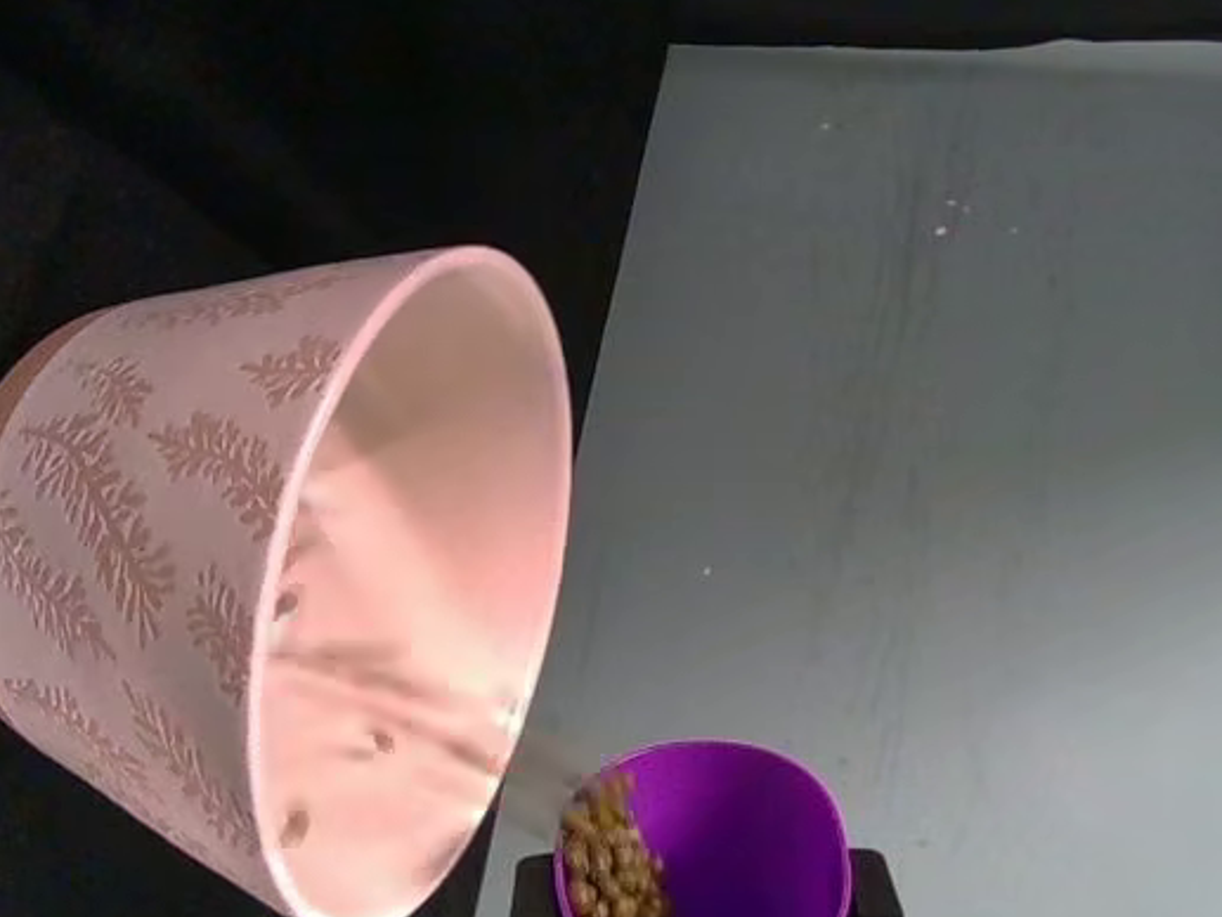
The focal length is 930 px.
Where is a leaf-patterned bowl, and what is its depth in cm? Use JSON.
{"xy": [251, 528], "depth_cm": 12.4}
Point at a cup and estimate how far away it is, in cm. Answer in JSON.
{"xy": [745, 830], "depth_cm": 17.0}
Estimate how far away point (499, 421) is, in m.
0.229
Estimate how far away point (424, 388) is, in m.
0.221
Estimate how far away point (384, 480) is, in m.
0.239
